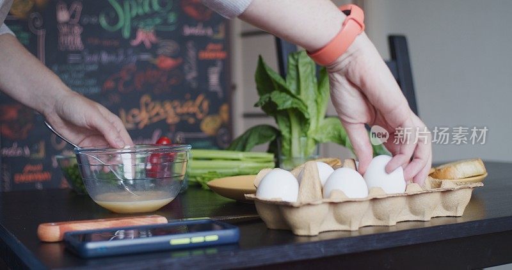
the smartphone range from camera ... 861 mm.
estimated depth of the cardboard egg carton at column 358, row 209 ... 938 mm.
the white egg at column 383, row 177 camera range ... 994 mm.
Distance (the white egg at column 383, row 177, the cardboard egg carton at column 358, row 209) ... 71 mm.
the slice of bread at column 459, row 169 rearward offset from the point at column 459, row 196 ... 208 mm.
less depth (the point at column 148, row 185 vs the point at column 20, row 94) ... The point at column 148, row 185.
